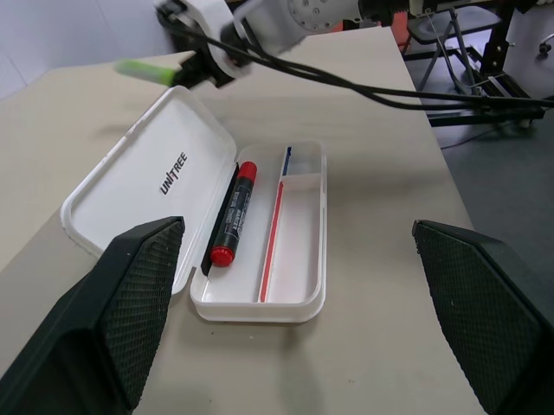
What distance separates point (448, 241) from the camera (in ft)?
0.27

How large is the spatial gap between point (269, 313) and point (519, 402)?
0.506 ft

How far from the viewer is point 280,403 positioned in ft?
0.59

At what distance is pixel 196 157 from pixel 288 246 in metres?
0.11

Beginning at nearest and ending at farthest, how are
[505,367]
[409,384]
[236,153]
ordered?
[505,367], [409,384], [236,153]

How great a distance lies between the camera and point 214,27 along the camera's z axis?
29.2 cm

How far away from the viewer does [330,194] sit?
0.29 metres

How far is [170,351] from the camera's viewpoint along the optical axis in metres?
0.21

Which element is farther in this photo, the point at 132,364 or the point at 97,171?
the point at 97,171

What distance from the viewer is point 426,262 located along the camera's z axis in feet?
0.32

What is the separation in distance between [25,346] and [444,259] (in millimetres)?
90

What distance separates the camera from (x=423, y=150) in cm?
32.4

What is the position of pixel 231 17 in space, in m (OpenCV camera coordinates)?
(-0.039, -0.169, 0.295)

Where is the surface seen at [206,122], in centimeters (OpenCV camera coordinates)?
(-6.4, -8.1, 31.5)

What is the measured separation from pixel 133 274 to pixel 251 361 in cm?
15.2

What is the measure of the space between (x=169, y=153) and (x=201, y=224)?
0.196 ft

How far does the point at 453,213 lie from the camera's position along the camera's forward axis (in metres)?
0.25

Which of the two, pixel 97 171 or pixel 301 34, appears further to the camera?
pixel 301 34

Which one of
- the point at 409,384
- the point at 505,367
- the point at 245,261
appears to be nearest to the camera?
the point at 505,367

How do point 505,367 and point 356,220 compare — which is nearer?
point 505,367

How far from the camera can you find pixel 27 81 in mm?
784

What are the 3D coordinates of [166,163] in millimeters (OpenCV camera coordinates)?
(-82, -34, 254)

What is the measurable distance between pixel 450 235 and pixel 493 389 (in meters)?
0.03
